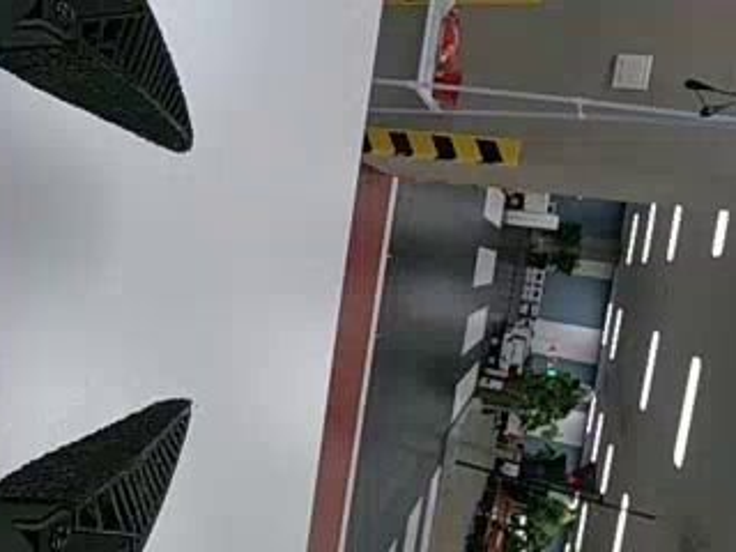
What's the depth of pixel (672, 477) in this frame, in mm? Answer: 5654 millimetres.
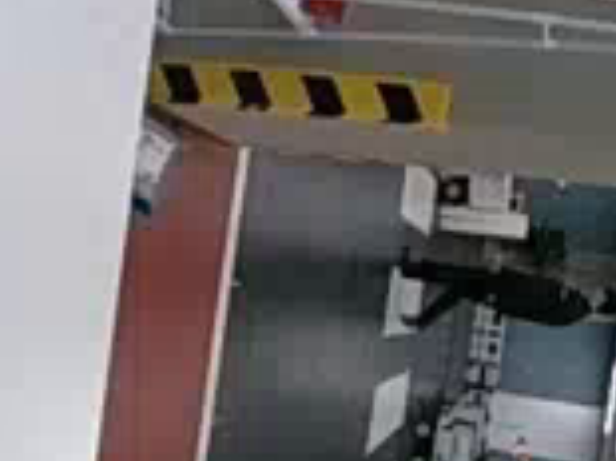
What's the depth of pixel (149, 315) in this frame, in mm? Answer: 2615 millimetres.
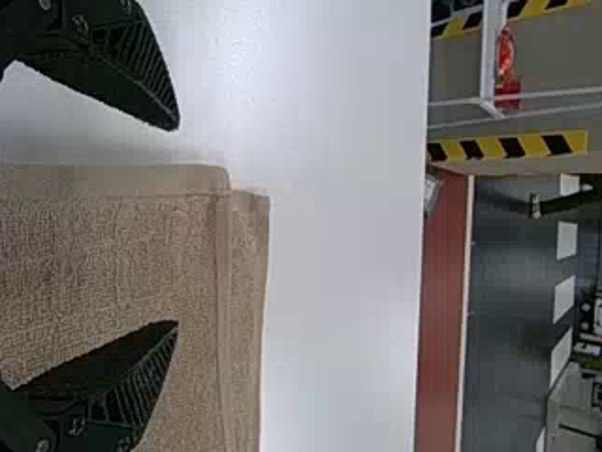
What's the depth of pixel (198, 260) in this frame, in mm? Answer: 234 millimetres.
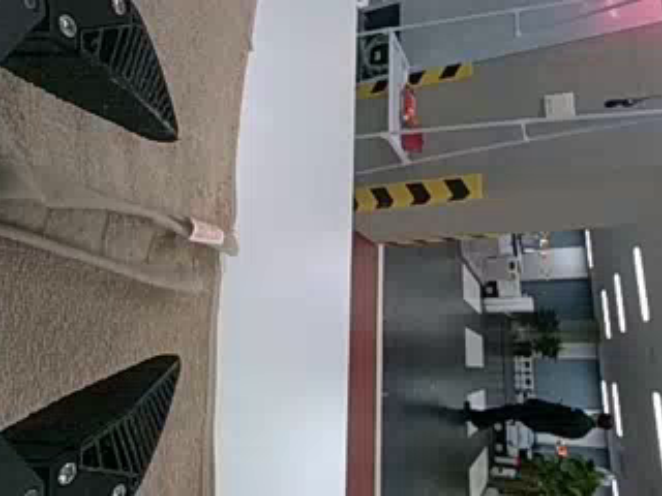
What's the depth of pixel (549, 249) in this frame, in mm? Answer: 11841 millimetres.
